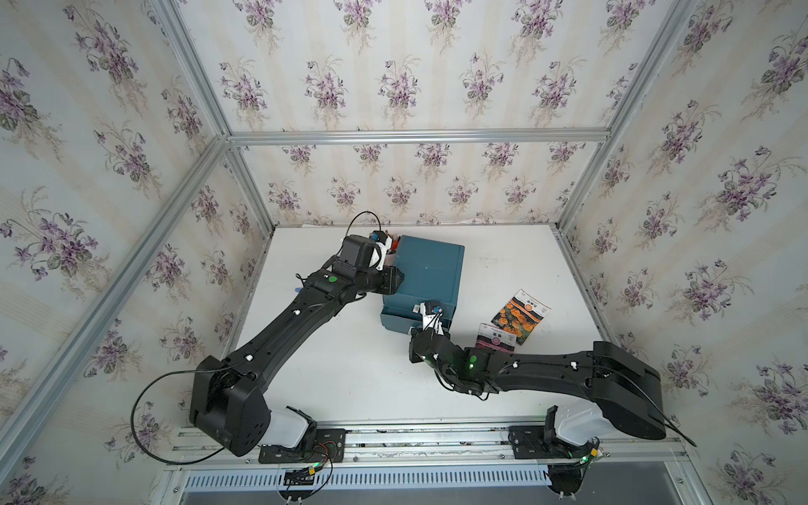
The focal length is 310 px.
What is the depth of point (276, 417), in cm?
52.2
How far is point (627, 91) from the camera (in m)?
0.880
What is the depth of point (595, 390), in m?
0.430
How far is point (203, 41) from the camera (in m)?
0.780
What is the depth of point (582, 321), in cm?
97.7
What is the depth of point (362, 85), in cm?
87.3
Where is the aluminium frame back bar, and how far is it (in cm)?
(357, 134), 96.9 cm
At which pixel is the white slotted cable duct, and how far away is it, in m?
(528, 474), 0.714 m
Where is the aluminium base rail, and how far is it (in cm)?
(410, 442), 76.4 cm
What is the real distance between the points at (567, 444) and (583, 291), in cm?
58.1
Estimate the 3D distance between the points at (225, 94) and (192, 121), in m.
0.124
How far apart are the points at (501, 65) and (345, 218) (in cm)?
74.1
